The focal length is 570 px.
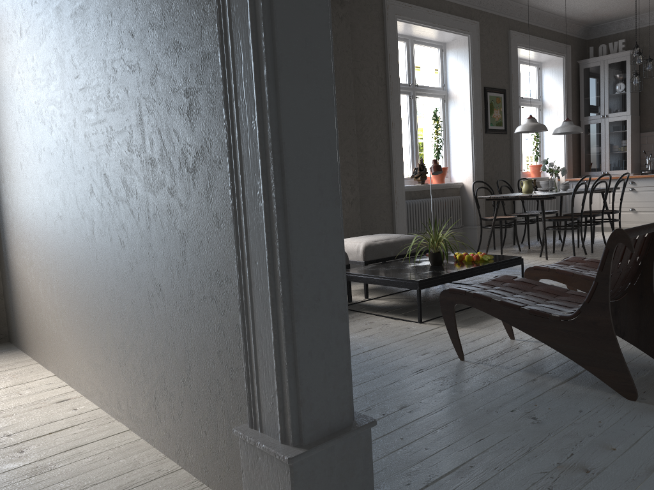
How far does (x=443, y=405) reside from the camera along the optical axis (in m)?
2.40

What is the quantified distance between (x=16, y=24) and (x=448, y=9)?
5.33 metres

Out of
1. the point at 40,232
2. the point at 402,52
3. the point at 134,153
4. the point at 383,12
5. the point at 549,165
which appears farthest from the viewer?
the point at 402,52

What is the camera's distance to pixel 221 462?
5.75ft

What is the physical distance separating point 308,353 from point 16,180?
268 centimetres

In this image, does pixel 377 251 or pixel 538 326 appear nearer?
pixel 538 326

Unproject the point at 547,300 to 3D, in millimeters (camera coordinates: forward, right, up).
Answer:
(2873, 993, -281)

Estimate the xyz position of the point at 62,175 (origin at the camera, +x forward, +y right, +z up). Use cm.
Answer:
(260, -133, 32)

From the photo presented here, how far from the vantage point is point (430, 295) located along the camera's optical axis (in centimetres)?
473

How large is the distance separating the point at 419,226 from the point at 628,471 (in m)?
5.26

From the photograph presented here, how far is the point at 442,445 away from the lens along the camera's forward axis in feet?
6.68

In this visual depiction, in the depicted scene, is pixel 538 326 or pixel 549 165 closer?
pixel 538 326

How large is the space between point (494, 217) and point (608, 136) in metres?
3.51

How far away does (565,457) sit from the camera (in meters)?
1.90

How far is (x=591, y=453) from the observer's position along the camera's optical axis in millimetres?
1920

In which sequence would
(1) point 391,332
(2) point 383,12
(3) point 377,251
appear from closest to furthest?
(1) point 391,332 → (3) point 377,251 → (2) point 383,12

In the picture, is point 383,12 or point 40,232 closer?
point 40,232

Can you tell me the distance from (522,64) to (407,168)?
13.2ft

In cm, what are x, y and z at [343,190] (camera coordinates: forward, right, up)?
(568, -8, 55)

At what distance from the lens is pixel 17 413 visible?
2.58 meters

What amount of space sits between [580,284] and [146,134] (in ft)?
8.47

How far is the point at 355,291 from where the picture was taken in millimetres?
5077

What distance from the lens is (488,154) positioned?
770 cm
